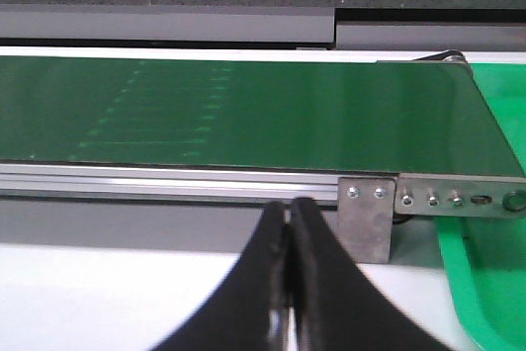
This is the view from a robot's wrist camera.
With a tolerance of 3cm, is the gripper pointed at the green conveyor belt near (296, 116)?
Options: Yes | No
No
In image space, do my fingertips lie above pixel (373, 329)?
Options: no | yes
yes
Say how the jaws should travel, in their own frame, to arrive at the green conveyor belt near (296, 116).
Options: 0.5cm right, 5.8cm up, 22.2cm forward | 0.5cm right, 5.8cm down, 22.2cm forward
0.5cm right, 5.8cm down, 22.2cm forward
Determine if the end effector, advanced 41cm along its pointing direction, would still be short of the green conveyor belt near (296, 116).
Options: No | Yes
No
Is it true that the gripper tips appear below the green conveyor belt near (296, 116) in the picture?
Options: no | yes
yes
